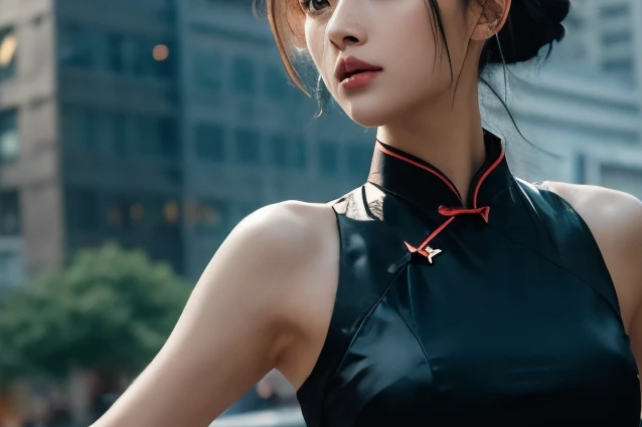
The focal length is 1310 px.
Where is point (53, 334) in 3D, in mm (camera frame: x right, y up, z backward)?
(-8284, -3741, -40293)

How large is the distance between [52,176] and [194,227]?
5.45m

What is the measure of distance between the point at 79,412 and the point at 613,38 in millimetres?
47102

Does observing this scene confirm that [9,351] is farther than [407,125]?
Yes

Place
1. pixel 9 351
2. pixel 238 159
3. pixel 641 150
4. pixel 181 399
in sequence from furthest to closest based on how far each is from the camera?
pixel 641 150 > pixel 238 159 > pixel 9 351 > pixel 181 399

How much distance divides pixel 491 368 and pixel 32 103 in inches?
1769

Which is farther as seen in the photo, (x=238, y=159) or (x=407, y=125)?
(x=238, y=159)

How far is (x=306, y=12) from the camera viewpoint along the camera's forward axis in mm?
1657

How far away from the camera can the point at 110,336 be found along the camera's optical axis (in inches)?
1581

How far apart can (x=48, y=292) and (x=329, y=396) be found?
4036cm

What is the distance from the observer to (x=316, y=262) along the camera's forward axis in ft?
5.04

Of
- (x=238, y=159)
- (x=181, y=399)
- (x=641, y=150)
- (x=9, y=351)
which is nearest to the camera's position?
(x=181, y=399)

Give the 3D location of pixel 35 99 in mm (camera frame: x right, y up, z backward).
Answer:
(-9907, 3949, -44945)

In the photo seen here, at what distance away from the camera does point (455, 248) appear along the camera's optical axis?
1.56m

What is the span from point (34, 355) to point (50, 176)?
6630mm

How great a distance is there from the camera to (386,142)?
1.66 meters

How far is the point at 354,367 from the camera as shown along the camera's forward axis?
1462mm

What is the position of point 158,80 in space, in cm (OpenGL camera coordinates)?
(-590, 482, -4709)

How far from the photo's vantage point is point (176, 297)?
41.4 m

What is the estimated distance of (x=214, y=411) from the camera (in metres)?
1.53

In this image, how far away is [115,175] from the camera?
149ft

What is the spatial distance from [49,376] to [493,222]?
4014cm

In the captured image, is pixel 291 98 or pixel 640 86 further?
pixel 640 86
